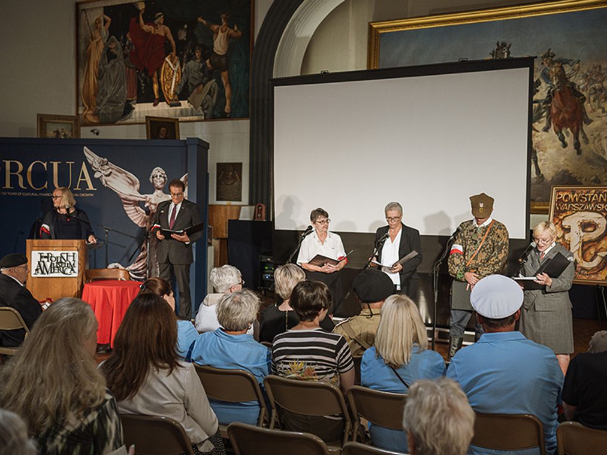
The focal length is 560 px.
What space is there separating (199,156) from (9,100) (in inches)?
237

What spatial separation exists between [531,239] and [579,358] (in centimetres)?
523

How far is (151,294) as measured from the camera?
8.22 feet

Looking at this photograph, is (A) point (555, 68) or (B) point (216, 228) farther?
(B) point (216, 228)

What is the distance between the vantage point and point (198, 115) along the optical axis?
437 inches

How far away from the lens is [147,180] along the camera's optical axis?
7788 millimetres

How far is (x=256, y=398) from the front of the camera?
2847mm

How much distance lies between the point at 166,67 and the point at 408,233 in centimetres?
740

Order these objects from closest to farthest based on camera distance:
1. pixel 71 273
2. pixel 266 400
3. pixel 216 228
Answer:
pixel 266 400 → pixel 71 273 → pixel 216 228

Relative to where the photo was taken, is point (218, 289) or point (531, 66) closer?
point (218, 289)

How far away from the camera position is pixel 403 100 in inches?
280

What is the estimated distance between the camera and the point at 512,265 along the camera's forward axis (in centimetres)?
672

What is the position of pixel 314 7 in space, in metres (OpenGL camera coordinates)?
(0.19, 3.95, -10.09)

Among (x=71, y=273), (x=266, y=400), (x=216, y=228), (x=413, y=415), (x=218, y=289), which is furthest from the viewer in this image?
(x=216, y=228)

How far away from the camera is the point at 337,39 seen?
33.7 feet

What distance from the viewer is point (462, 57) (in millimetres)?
9204

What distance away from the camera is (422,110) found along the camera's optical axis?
701cm

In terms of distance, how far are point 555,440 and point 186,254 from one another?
5.18 m

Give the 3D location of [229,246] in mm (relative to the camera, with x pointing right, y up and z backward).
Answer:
(-1274, -336, -9702)

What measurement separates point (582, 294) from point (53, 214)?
7.34 meters

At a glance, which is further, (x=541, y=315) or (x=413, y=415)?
(x=541, y=315)

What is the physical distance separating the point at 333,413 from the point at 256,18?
364 inches

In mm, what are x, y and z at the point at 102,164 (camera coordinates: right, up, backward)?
(-2818, 877, -7822)
